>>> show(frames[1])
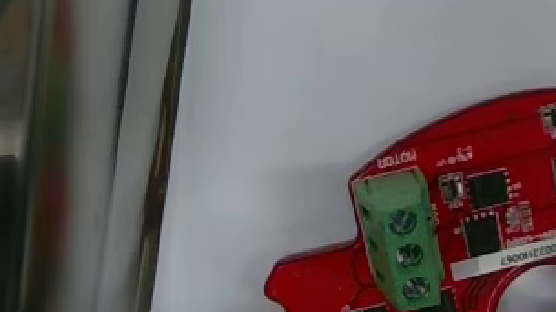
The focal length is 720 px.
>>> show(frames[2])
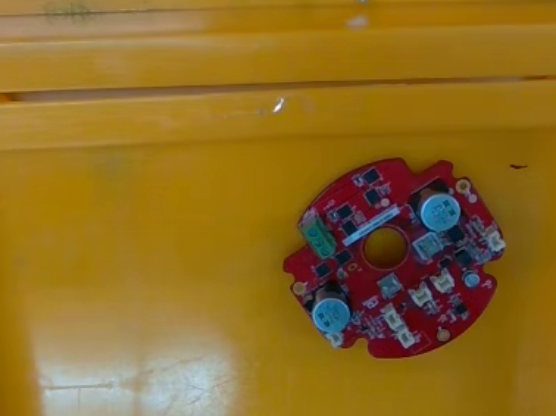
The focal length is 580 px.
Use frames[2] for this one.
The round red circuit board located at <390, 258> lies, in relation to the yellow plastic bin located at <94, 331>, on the right side of it in the image.
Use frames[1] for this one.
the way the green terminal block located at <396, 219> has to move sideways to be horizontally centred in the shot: left.
